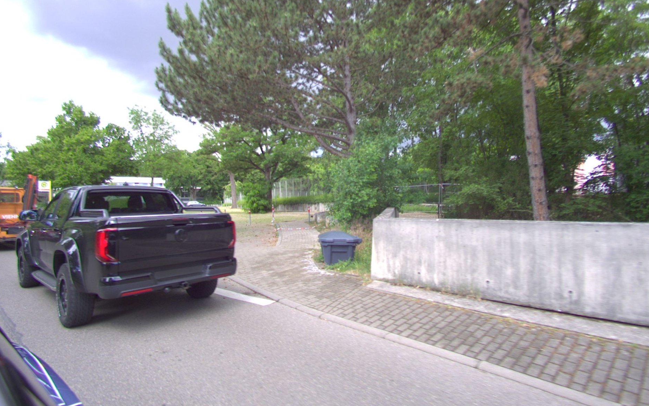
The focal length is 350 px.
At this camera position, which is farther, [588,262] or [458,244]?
[458,244]

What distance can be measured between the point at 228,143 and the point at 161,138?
433 inches

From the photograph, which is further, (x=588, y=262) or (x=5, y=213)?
(x=5, y=213)

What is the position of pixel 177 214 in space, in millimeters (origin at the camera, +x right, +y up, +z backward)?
(-1555, -115, -3654)

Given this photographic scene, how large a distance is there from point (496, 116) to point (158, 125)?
36.8m

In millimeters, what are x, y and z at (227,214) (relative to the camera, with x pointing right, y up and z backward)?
(-1178, -136, -4213)

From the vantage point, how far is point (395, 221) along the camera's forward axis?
5.56m

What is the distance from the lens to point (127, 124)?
39.0 m

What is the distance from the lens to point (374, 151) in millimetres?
10205

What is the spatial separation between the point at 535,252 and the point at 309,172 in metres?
33.4

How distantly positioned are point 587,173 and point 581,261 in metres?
10.9

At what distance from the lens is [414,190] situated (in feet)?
42.6

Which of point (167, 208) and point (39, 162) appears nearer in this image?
point (167, 208)

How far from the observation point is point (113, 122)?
37464 millimetres

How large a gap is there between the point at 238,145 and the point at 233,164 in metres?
5.31

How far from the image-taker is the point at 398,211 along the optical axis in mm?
5590

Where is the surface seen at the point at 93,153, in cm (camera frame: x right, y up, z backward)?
(-2567, 534, -3839)

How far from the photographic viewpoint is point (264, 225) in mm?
17527

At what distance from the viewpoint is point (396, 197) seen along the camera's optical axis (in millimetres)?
11459

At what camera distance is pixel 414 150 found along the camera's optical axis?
1387 centimetres

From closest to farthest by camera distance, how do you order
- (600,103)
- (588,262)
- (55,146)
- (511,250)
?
(588,262) → (511,250) → (600,103) → (55,146)

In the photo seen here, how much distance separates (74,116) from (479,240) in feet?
140

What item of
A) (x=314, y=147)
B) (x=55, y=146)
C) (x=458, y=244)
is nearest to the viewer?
(x=458, y=244)
